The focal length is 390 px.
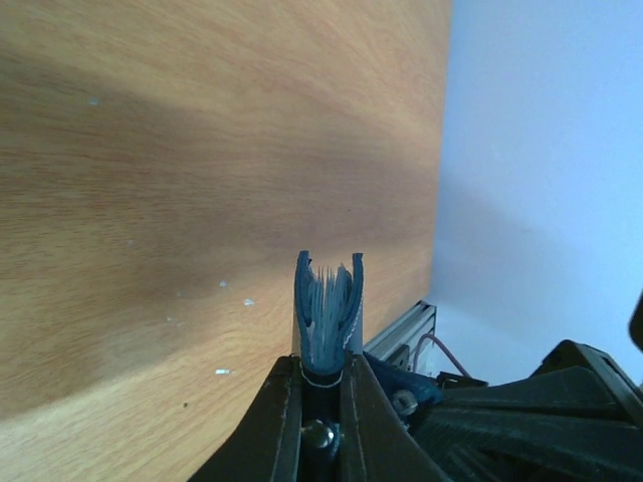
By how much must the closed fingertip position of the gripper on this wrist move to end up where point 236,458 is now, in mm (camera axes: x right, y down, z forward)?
(-12, -3, -41)

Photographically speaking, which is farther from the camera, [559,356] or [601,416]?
[559,356]

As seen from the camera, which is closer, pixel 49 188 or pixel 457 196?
pixel 49 188

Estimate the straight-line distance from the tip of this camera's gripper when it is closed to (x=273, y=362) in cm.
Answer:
20.7

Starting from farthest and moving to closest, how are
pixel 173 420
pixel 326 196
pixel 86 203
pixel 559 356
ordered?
1. pixel 326 196
2. pixel 173 420
3. pixel 559 356
4. pixel 86 203

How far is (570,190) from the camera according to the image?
0.659 m

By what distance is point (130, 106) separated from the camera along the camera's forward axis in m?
0.170

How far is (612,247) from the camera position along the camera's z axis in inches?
25.18

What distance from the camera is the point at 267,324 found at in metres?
0.279

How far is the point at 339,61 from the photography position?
0.335 meters

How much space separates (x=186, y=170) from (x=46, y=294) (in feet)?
0.280

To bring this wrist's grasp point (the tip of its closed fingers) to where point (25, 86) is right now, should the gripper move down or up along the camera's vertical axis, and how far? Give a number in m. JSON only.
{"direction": "up", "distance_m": 0.086}

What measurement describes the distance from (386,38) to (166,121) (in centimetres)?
32.4

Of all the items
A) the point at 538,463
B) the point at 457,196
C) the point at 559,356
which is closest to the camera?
the point at 538,463

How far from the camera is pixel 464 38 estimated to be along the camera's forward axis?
71.8cm

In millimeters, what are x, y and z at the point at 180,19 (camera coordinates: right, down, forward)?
(-67, -106, 189)

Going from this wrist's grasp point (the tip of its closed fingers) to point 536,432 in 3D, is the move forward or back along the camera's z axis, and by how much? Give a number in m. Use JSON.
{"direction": "forward", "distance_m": 0.038}

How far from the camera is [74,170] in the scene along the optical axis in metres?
0.152

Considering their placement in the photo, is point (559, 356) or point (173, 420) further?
point (173, 420)

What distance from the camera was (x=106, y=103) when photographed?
16.1 cm

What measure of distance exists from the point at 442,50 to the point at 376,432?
2.331 ft

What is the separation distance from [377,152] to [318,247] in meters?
0.157

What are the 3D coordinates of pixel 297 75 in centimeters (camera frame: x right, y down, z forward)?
(-1.5, -11.7, 28.3)

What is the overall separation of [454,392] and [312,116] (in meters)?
0.228

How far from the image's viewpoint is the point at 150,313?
19.0 cm

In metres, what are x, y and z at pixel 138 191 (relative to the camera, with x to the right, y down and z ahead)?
(-0.082, -0.021, 0.178)

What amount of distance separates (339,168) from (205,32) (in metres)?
0.175
